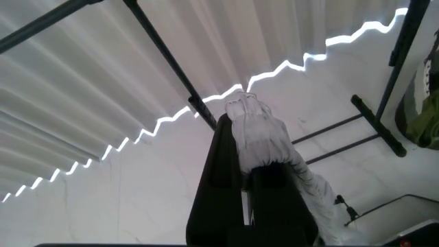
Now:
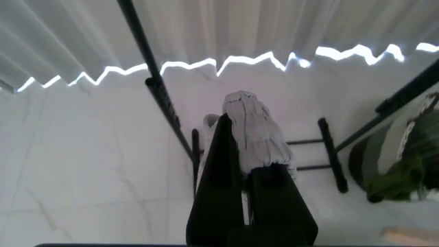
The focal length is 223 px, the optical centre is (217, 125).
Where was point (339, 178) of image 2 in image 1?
[391, 143]
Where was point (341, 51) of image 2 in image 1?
[351, 34]
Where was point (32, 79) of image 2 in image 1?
[110, 146]
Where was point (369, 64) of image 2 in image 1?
[384, 32]
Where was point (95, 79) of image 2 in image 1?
[152, 132]
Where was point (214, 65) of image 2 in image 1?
[241, 88]
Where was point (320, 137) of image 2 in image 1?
[358, 113]
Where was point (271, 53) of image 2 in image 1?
[286, 61]
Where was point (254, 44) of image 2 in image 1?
[269, 59]
